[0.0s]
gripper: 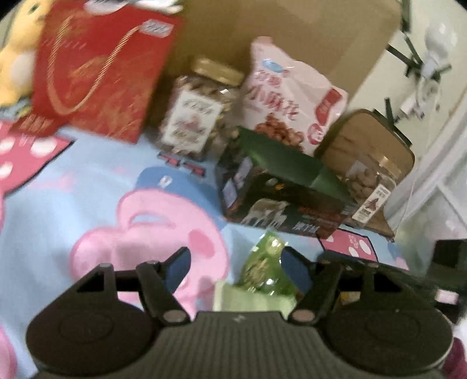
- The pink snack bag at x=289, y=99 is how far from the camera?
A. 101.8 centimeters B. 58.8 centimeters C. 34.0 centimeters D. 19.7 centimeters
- C
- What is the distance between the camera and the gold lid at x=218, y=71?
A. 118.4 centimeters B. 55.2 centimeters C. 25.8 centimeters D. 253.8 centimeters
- C
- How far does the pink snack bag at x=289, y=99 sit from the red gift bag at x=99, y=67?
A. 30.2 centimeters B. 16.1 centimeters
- A
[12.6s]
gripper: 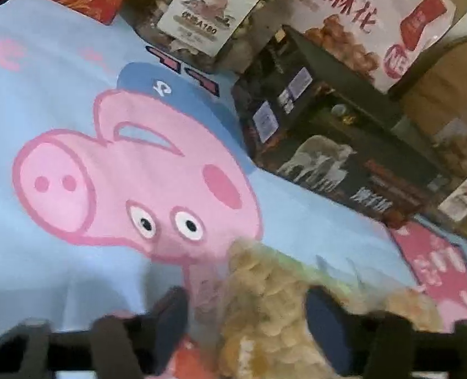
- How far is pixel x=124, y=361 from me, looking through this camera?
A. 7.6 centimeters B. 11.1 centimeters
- A
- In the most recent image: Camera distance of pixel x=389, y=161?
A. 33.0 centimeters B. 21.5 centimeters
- A
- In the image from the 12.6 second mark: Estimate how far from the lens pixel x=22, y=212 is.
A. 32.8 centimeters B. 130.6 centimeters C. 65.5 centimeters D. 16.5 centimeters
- D
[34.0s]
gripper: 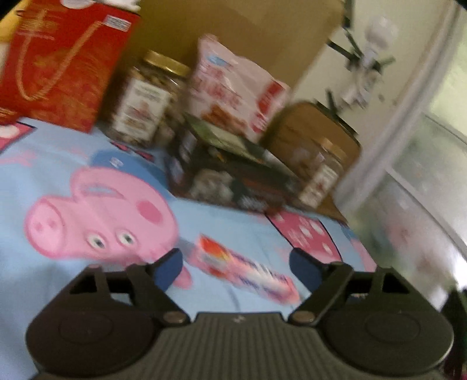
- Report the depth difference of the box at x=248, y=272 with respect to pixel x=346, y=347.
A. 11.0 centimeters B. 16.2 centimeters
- B
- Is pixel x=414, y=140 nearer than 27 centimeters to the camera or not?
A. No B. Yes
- A
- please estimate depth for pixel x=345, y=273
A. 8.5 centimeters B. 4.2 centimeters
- A
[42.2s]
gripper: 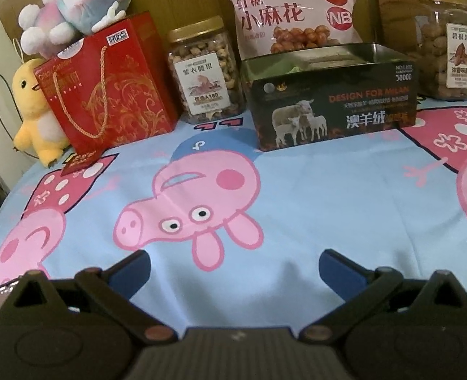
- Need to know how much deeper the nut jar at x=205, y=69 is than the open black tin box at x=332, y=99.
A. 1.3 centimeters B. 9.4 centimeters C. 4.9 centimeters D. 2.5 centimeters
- B
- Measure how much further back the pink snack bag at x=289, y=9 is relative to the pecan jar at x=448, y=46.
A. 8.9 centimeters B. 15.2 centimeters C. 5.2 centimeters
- A
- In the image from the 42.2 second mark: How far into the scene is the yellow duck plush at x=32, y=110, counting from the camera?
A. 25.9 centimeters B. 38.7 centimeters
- B
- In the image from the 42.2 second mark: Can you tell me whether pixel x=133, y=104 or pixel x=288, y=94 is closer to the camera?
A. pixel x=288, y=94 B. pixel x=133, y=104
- A
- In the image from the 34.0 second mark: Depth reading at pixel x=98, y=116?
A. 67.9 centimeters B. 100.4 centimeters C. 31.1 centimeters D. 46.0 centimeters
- C
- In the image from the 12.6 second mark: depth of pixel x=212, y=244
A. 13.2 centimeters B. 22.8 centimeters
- B
